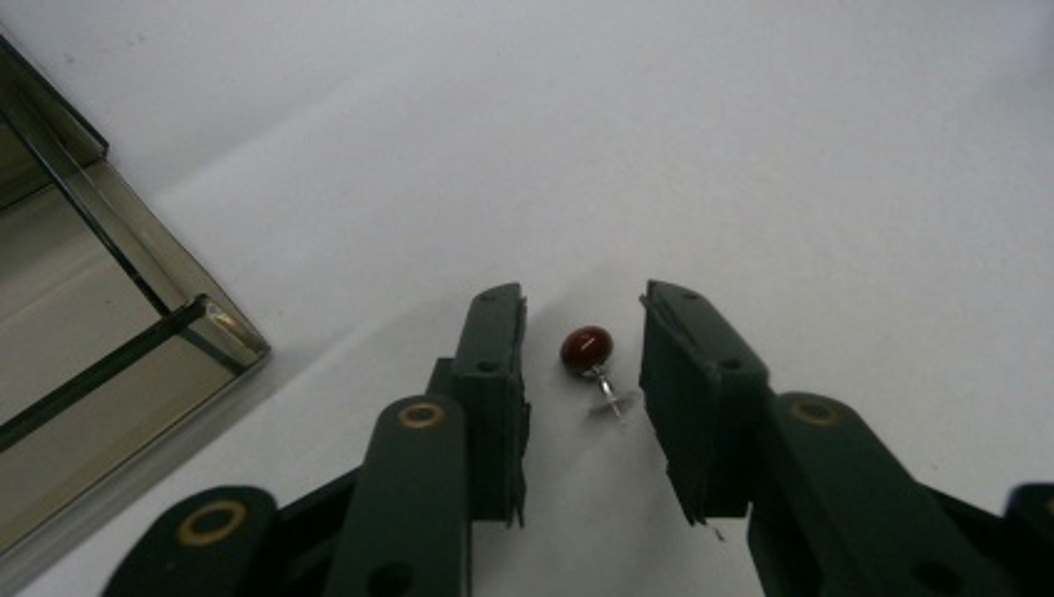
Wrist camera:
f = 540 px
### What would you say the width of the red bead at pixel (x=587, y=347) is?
0.010 m

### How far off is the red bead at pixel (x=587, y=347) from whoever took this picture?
0.108 m

